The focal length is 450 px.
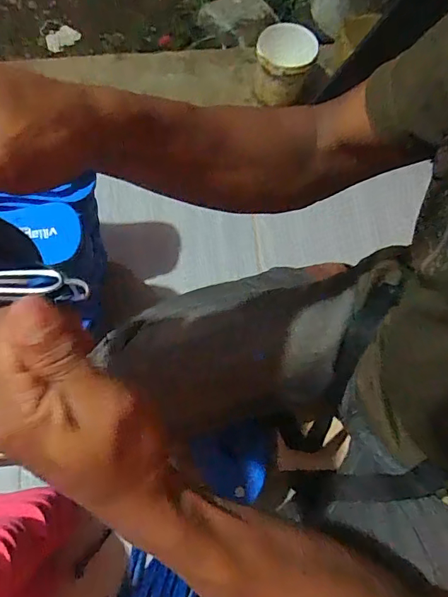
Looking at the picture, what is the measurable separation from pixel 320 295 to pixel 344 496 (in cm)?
20.4

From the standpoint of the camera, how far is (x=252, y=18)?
1.285 m

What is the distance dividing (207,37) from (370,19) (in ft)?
1.553

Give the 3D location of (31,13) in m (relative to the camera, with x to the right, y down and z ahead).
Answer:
(-0.578, -0.850, 1.306)

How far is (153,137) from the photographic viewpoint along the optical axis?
0.757 feet

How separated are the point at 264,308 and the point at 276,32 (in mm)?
722

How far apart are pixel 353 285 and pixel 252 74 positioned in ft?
2.365

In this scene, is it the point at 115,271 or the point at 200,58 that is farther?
the point at 200,58

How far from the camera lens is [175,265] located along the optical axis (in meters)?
0.771

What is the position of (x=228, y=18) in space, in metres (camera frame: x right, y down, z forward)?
(0.009, -0.770, 1.243)

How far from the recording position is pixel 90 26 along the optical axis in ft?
4.259

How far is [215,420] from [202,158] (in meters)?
0.294

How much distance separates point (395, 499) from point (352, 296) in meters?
0.203

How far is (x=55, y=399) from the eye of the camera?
0.163 m

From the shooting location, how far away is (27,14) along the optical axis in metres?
1.303

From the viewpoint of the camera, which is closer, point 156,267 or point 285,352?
point 285,352

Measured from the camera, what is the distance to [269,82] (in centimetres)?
93.8

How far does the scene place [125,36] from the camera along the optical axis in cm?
132.0

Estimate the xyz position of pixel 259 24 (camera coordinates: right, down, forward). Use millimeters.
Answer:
(97, -780, 1292)

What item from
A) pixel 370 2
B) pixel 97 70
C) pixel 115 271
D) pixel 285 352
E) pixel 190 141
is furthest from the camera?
pixel 370 2

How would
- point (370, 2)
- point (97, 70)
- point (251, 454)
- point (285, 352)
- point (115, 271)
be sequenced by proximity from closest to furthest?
point (285, 352), point (251, 454), point (115, 271), point (97, 70), point (370, 2)

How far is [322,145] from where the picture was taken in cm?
32.0
